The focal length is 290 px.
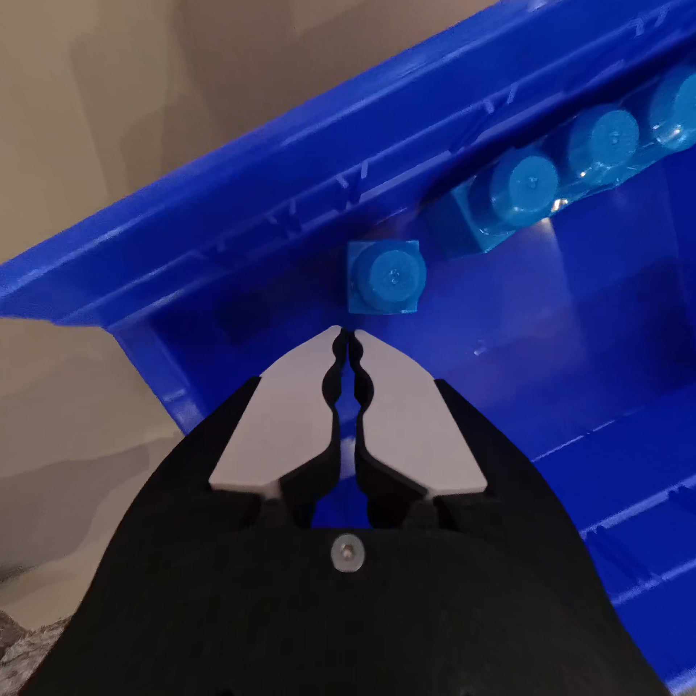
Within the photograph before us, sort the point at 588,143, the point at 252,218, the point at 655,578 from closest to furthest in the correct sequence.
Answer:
the point at 252,218, the point at 588,143, the point at 655,578

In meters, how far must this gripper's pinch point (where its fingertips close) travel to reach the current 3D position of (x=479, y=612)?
0.113

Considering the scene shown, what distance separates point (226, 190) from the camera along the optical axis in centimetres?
6.4

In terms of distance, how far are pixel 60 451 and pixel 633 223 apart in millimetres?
360

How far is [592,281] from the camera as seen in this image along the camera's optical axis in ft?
0.577

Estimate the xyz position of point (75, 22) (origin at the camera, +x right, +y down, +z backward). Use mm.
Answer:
(-121, -145, -130)

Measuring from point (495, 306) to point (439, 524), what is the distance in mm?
147

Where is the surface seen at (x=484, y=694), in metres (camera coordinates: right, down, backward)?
(0.017, 0.044, -0.037)

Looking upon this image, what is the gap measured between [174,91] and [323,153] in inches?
5.07

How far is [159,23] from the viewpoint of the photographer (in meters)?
0.133

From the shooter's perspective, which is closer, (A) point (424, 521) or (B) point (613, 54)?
(A) point (424, 521)

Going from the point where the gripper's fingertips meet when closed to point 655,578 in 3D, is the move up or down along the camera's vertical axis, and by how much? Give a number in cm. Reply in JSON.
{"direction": "down", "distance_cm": 10.7}

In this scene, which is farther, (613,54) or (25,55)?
(25,55)

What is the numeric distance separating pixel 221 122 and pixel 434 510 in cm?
18.5

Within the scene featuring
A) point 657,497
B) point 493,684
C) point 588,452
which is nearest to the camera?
point 493,684

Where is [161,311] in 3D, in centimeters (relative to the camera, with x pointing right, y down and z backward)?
(-7.3, -1.4, -11.5)

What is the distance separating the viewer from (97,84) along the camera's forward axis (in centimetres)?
13.6

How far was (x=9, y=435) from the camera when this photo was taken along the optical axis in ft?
0.546

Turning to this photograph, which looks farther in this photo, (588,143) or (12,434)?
(12,434)

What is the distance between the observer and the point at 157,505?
0.060m

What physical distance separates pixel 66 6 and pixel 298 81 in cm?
10.3

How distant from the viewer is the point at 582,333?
183mm

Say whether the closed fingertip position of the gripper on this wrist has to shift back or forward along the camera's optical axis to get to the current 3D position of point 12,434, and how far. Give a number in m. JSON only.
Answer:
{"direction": "forward", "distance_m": 0.021}

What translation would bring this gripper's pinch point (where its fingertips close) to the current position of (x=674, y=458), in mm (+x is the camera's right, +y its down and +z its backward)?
(182, 69, -17)

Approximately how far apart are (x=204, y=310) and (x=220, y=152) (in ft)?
0.341

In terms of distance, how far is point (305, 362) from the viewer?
0.338 feet

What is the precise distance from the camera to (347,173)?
0.275 feet
